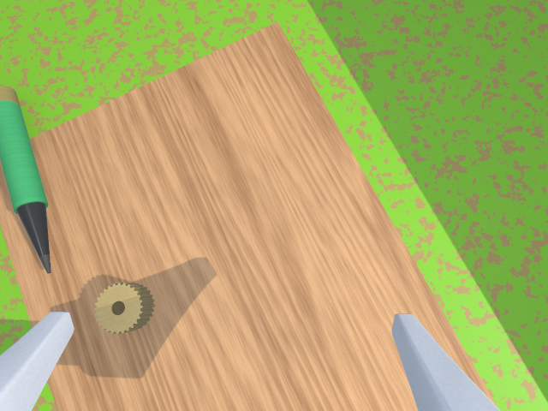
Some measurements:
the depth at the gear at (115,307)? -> I'd estimate 20.8 cm.
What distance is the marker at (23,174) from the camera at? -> Estimated at 22.6 cm.
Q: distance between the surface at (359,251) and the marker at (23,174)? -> Estimated: 20.3 cm.
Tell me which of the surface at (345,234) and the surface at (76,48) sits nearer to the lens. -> The surface at (345,234) is closer to the camera.
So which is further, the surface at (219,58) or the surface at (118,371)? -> The farther one is the surface at (219,58).
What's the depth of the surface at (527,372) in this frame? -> That's 19.9 cm.
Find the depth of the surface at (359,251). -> The surface at (359,251) sits about 21.8 cm away.
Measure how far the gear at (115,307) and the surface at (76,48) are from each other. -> About 18.0 cm, straight-line.
